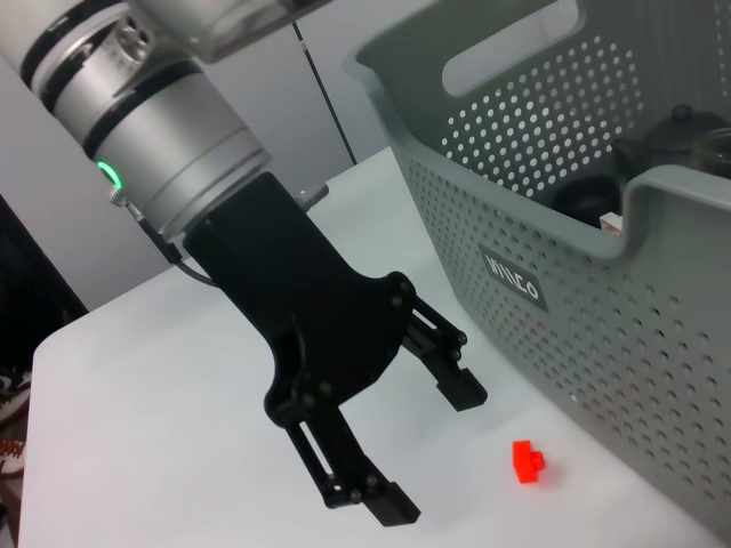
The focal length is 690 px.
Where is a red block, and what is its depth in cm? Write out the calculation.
Location: (527, 460)
Edges: (513, 463), (544, 460)
Span in the image = √((544 - 513)² + (463 - 460)²) = 31 px
Real span ≈ 1.6 cm
Distance = focal length · real span / span in the image = 690 · 1.6 / 31 = 35.6 cm
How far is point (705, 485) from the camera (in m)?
0.278
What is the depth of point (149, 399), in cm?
57.3
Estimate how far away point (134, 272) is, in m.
0.871
